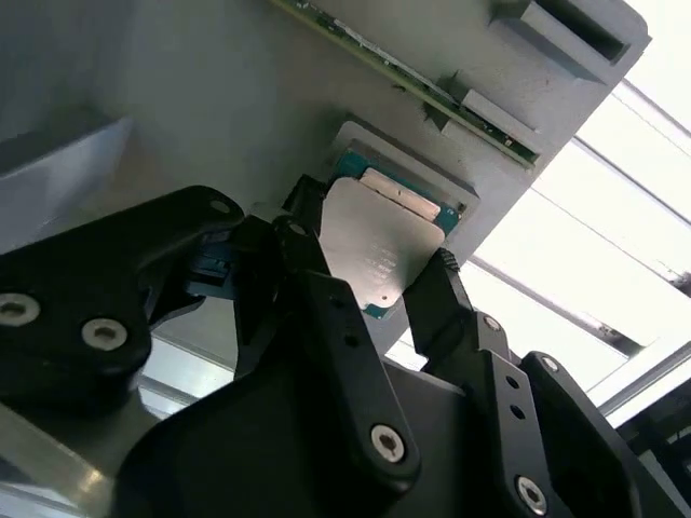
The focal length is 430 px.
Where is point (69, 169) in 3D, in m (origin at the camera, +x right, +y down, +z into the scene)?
(-0.086, -0.027, 0.132)

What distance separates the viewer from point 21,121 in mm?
157

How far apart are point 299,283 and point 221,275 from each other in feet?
0.090

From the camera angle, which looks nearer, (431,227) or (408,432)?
(408,432)

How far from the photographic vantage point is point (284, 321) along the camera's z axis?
92 millimetres

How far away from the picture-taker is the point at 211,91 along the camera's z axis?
0.150 meters

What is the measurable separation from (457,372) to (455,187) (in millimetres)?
71

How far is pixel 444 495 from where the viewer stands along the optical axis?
0.221 feet

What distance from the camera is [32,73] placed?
0.148 metres

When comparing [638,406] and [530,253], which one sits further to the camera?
[638,406]

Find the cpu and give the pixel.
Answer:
[384, 260]

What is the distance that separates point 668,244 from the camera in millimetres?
184

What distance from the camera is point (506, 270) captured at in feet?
0.626

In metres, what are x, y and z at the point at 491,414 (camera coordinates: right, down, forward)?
(0.029, 0.031, 0.083)

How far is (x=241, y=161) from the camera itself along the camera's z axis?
0.534 ft

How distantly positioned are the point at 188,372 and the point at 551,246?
0.192 metres

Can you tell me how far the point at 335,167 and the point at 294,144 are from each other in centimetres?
2.5

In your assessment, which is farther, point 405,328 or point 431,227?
point 405,328
